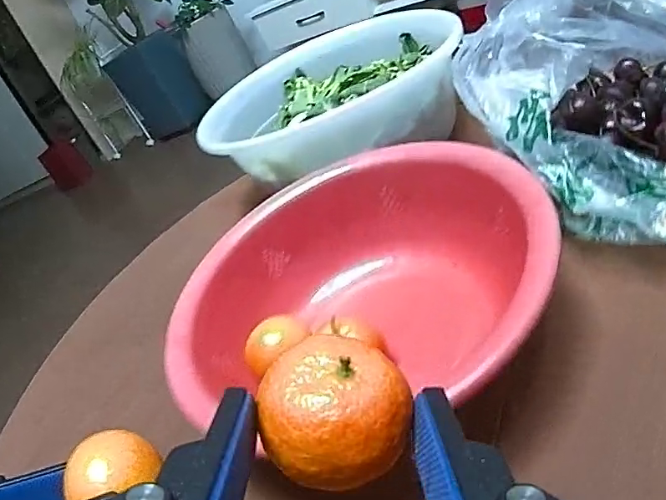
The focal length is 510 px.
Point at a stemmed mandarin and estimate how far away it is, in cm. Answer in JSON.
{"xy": [336, 420], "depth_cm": 10.4}
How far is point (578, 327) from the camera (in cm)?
21.4
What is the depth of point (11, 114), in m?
2.874
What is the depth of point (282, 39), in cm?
203.0
